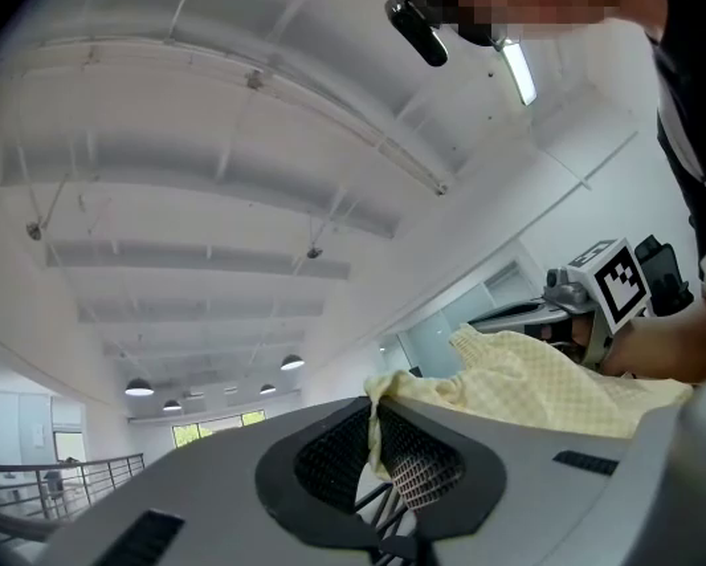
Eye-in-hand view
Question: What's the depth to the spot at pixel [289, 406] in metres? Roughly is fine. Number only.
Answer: 6.5

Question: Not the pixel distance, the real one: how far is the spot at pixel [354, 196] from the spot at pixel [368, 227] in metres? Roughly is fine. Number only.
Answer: 0.7

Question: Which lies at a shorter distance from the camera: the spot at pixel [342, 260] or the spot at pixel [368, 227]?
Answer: spot at pixel [368, 227]

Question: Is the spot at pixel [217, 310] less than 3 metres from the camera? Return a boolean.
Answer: false

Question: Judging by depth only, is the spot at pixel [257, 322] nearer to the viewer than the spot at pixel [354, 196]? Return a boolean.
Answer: false

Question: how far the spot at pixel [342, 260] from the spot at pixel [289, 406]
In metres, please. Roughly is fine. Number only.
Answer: 5.9

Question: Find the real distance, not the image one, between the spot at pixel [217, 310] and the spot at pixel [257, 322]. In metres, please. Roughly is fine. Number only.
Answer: 1.0

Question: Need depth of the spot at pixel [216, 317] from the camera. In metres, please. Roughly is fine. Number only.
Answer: 3.9

